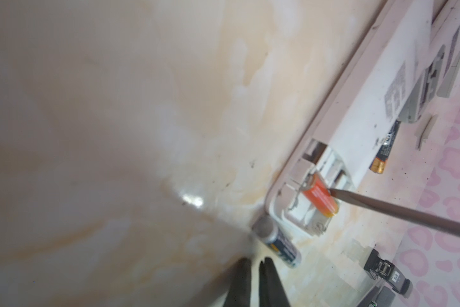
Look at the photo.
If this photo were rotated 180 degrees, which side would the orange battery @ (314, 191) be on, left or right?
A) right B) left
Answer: B
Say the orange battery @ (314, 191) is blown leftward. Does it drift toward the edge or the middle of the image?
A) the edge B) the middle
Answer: B
